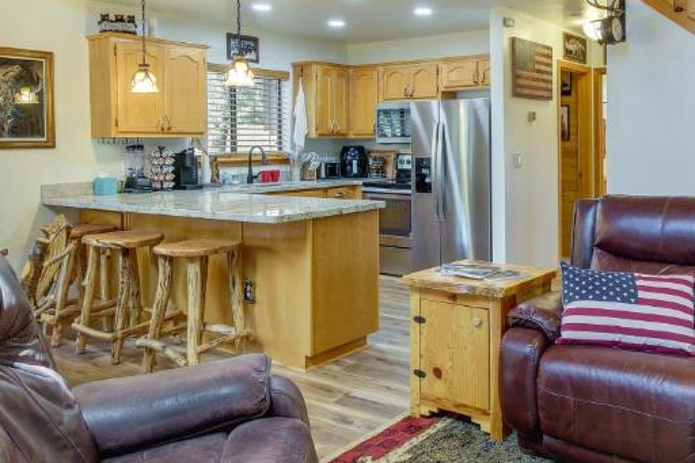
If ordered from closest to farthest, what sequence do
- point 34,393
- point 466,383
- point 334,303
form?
point 34,393 < point 466,383 < point 334,303

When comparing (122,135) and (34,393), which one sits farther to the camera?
(122,135)

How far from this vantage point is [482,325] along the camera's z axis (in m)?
2.76

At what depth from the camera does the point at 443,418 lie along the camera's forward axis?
9.93 feet

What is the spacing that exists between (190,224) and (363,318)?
1306mm

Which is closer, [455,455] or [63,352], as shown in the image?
[455,455]

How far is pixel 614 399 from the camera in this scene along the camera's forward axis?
227cm

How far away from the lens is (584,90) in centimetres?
653

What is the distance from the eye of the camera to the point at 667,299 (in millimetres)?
2479

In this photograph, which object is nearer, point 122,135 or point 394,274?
point 122,135

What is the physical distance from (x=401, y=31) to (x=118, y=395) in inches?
204

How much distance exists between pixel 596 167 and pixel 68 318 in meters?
5.07

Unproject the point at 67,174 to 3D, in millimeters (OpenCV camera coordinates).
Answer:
(-2071, -464, 5310)

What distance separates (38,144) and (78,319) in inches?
54.8

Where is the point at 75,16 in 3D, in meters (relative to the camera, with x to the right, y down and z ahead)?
(-2.03, -1.66, 5.18)

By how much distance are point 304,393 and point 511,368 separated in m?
1.33

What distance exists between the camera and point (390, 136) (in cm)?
657

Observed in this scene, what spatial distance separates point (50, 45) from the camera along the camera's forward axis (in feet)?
16.7

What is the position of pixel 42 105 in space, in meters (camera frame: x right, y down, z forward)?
(-2.19, -0.95, 5.11)

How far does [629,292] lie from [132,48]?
4200 millimetres

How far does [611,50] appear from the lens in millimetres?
4457

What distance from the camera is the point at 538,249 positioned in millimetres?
5734

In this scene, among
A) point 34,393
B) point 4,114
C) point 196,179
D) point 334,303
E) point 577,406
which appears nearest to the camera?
point 34,393
